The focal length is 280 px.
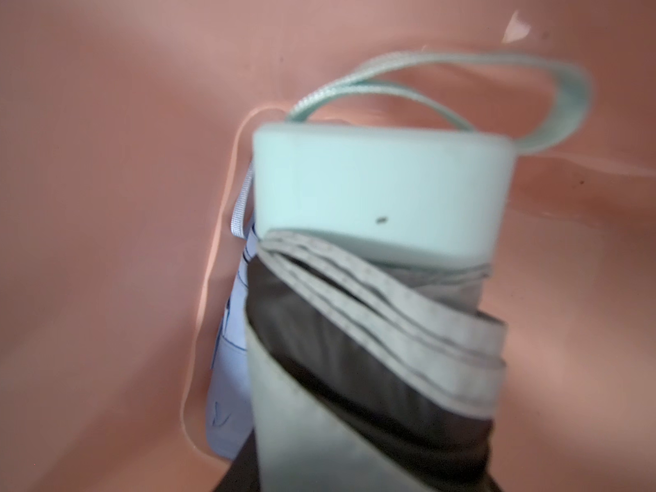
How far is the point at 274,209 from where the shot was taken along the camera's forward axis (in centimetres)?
6.0

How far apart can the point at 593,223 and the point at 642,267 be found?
0.03 metres

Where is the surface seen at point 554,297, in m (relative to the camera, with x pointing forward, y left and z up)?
(0.135, -0.116, -0.025)

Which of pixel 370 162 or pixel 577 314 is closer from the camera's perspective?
pixel 370 162

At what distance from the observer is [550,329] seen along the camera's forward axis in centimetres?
13.6

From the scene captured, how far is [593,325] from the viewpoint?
0.428 feet

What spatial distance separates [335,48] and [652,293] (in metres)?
0.17

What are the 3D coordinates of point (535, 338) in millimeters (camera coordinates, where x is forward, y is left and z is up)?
(138, -108, -45)

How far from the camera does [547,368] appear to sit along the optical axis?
0.448ft

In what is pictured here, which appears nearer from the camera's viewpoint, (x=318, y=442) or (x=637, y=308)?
(x=318, y=442)

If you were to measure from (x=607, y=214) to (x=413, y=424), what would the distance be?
0.481ft

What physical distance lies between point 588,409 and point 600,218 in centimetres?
8.9

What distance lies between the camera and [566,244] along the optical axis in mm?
133

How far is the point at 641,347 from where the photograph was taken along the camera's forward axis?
0.12 metres

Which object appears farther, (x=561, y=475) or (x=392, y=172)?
(x=561, y=475)

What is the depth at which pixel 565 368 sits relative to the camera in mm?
134

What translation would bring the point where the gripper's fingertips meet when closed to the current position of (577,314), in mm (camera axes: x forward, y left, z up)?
(38, -116, 19)

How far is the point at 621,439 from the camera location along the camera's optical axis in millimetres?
128

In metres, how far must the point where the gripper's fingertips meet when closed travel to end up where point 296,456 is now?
0.04

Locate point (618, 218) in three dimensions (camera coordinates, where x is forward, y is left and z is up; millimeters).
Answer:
(126, -139, 12)

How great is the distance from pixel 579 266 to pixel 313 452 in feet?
0.50

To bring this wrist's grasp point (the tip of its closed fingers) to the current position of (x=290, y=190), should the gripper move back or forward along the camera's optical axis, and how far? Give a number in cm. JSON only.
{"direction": "back", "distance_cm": 3.6}

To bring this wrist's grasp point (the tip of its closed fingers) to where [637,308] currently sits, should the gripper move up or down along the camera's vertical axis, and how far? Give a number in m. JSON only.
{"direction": "up", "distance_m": 0.024}

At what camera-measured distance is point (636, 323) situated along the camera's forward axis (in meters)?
0.12
